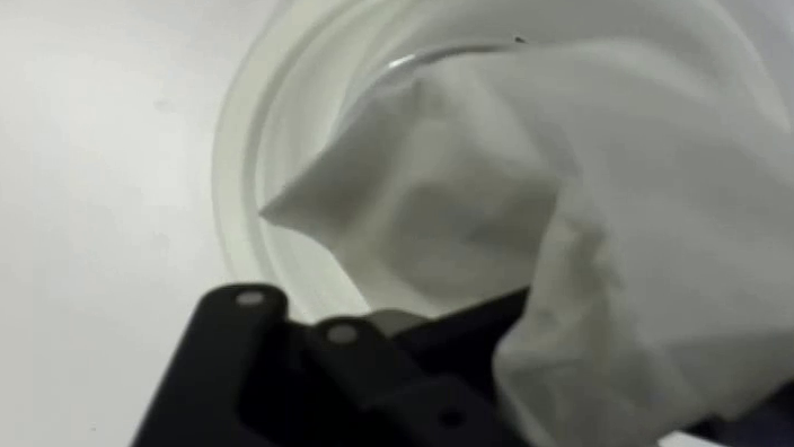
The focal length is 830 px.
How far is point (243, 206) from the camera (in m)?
0.237
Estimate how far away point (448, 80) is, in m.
0.146
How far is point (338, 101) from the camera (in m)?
0.223
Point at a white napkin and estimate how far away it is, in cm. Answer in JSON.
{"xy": [559, 167], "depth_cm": 13.8}
